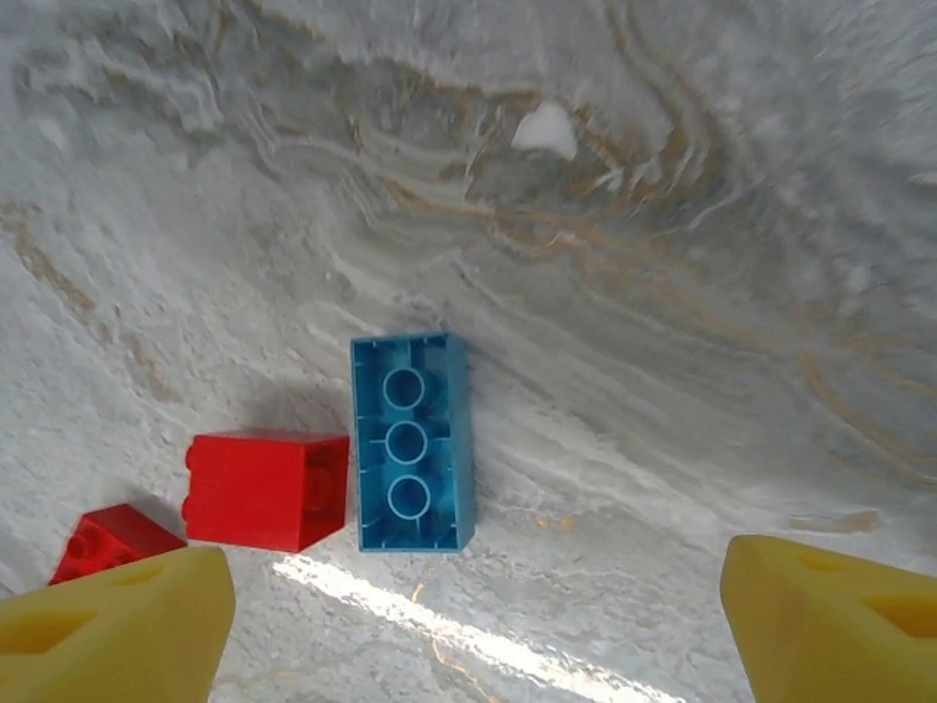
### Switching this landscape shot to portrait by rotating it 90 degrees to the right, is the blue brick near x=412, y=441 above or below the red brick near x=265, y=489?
Below.

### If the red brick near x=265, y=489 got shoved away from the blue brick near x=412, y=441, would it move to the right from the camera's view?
No.

